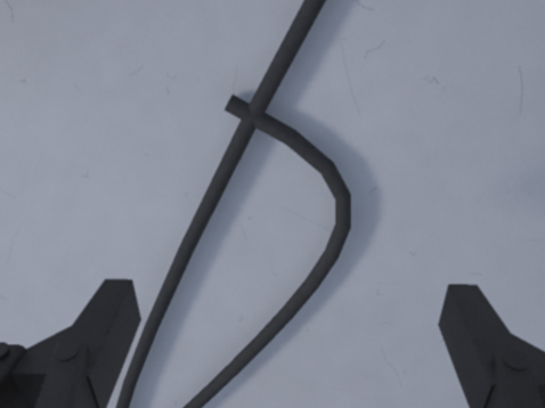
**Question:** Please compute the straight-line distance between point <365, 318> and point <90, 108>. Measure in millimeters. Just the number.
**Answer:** 138

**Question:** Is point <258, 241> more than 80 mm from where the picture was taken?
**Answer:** yes

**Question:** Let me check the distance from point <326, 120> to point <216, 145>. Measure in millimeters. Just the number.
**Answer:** 41

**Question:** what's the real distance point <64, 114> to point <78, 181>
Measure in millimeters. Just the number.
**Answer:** 26

